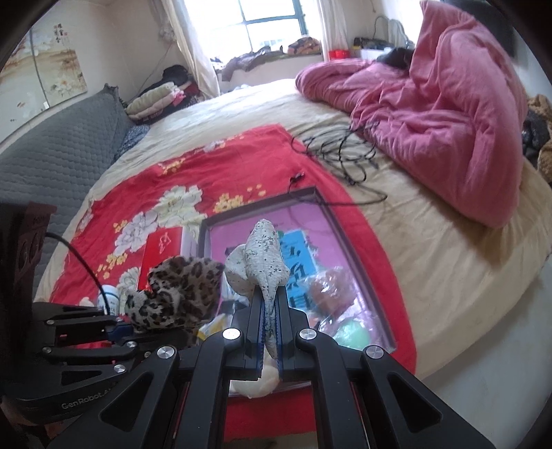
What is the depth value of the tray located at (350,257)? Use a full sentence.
The distance between the lens and the tray located at (350,257) is 29.5 cm.
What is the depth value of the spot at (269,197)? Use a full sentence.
The distance between the lens and the spot at (269,197) is 39.0 cm.
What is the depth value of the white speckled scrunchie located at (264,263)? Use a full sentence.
The distance between the lens and the white speckled scrunchie located at (264,263) is 11.9 cm.
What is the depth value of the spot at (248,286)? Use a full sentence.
The distance between the lens and the spot at (248,286) is 12.5 cm.
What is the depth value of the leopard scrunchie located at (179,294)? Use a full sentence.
The distance between the lens and the leopard scrunchie located at (179,294) is 13.5 cm.
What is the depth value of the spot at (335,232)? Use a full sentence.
The distance between the lens and the spot at (335,232) is 33.5 cm.
